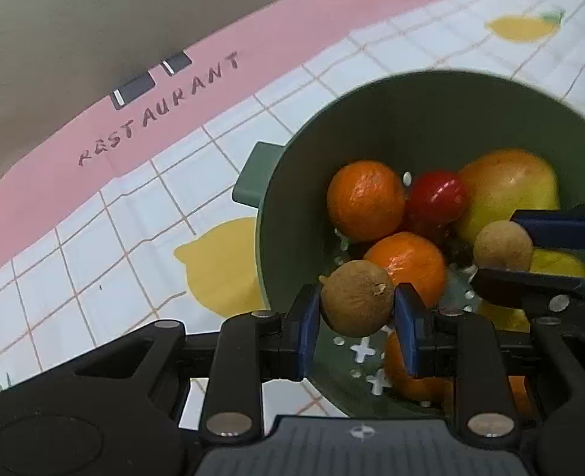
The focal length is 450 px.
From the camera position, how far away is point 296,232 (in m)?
0.217

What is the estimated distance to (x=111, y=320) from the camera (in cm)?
26.5

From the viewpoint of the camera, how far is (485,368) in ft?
0.258

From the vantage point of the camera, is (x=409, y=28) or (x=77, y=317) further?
(x=409, y=28)

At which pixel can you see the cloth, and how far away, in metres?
(120,220), 0.301 metres

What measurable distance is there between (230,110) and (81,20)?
18.0 centimetres

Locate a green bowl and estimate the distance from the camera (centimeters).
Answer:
[300, 160], 21.0 centimeters

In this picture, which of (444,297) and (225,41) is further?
(225,41)

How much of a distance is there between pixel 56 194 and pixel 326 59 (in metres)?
0.252

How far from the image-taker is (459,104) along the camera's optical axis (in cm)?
22.9

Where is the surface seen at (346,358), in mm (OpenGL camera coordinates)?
(27, -63, -225)

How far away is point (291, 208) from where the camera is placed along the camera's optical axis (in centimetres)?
21.0

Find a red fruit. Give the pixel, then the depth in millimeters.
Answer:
(436, 195), 213 millimeters

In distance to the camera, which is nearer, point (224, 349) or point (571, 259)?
point (224, 349)

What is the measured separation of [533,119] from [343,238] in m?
0.131

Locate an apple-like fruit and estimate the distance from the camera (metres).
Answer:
(508, 180), 0.207 metres

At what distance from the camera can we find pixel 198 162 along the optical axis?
12.43 inches

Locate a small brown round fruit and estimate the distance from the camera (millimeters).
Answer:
[358, 297], 145 millimeters

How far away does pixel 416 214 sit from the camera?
22.2cm

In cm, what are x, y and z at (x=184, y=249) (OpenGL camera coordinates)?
(-6.9, -0.8, -28.1)

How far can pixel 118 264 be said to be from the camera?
0.284 meters

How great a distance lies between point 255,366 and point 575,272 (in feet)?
0.557
